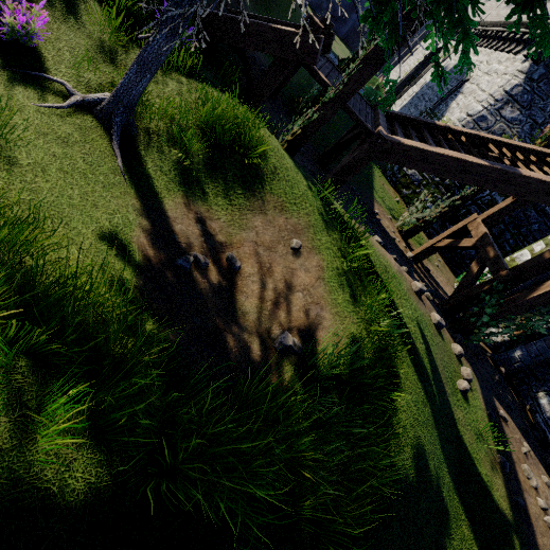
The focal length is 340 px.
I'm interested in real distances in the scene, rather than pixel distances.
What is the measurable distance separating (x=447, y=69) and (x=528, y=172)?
797 inches

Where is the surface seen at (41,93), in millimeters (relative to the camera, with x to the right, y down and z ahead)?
(-2938, -2288, 4007)

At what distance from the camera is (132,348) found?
9.13 feet

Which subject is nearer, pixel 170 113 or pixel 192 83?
pixel 170 113

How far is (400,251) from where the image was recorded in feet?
39.9

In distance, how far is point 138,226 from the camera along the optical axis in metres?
3.96

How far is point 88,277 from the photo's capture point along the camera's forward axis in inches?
112

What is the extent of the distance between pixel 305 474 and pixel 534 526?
5.78 metres

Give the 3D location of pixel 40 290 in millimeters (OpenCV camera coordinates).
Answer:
(-1798, 116, 2520)

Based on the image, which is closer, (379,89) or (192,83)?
(192,83)

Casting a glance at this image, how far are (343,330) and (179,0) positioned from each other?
15.1ft

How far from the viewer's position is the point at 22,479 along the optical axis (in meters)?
2.05

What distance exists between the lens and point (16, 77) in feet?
12.8

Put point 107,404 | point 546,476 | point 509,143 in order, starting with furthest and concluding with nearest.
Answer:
1. point 509,143
2. point 546,476
3. point 107,404

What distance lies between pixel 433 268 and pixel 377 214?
3566 millimetres

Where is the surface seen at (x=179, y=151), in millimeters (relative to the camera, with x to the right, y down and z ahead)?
(-1447, -1884, 4959)

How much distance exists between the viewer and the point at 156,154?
4.71m

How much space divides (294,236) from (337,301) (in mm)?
1234

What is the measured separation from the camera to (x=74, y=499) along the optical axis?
86.0 inches

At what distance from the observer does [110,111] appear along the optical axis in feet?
14.2

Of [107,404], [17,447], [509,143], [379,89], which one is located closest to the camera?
[17,447]

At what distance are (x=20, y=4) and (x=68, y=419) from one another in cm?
521
